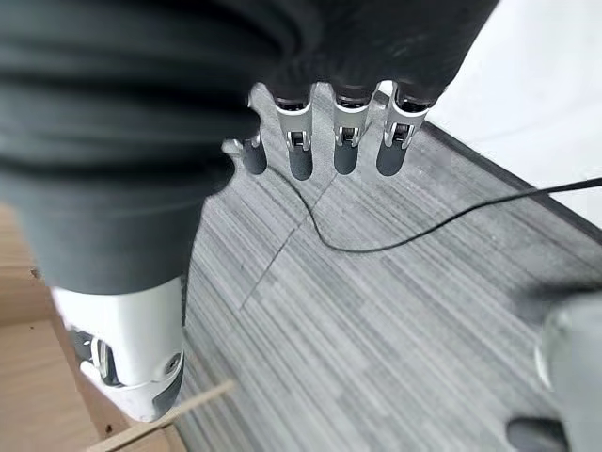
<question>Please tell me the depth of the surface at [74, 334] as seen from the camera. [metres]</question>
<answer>Looks like 0.070 metres.</answer>
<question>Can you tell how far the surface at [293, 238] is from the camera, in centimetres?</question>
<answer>Its depth is about 76.9 centimetres.</answer>
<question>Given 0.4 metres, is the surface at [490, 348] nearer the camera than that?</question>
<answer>no</answer>
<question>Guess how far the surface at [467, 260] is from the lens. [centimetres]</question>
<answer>Estimated at 56.1 centimetres.</answer>
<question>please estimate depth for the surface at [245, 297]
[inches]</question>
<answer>33.5 inches from the camera.</answer>
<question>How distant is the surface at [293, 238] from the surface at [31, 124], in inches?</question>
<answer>Around 28.9 inches, point to point.</answer>
